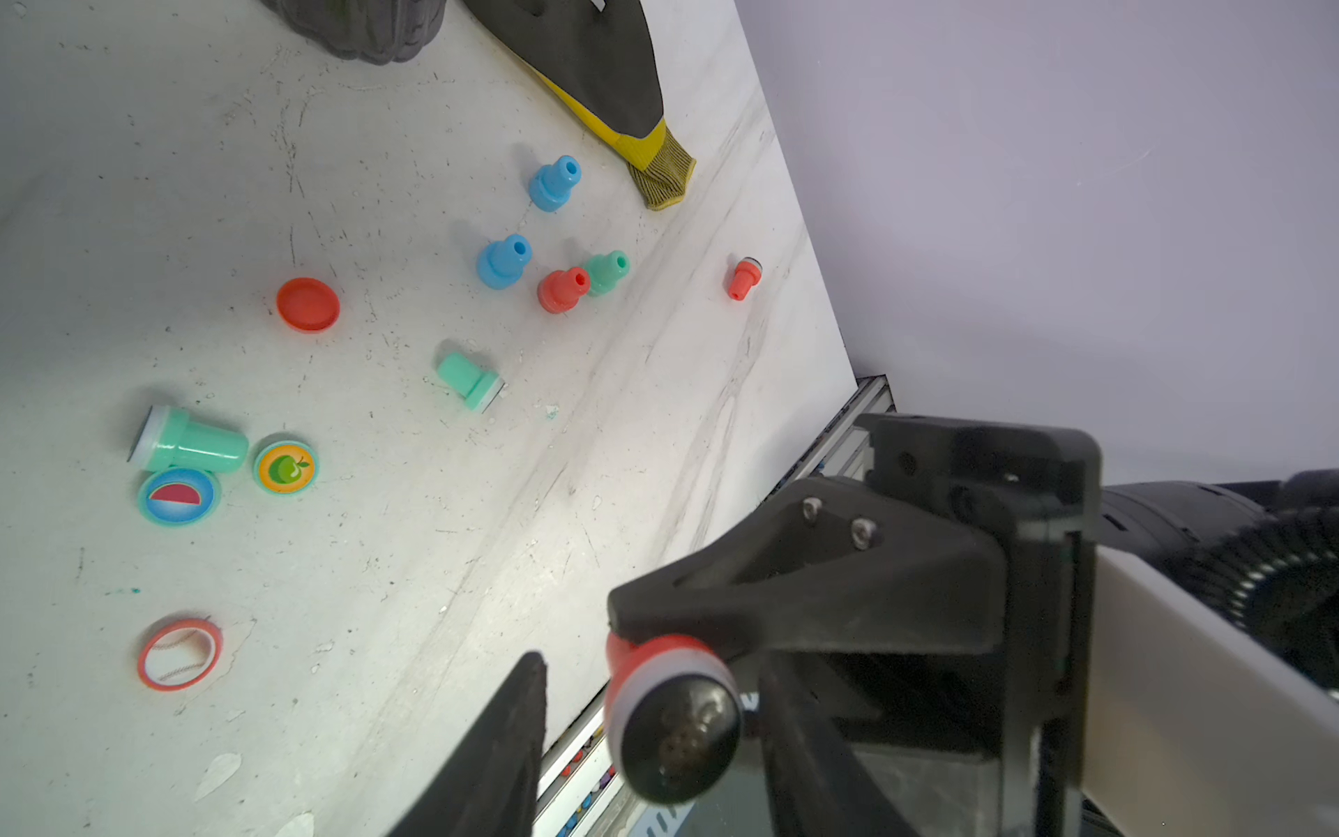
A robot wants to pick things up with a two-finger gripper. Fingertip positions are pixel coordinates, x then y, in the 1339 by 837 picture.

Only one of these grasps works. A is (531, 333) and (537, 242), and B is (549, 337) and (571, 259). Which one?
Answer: B

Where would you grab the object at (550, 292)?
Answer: [[538, 262], [573, 326]]

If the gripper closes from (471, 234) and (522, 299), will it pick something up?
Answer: Yes

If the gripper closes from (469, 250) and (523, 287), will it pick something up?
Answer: Yes

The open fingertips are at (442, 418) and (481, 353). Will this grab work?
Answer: Yes

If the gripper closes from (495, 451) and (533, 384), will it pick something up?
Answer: No

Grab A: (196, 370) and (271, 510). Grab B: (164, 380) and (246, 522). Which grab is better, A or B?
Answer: B

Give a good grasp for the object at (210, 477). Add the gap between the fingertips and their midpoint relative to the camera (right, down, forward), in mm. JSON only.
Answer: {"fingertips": [[74, 442], [293, 467]], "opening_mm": 72, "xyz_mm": [-210, 18, 212]}

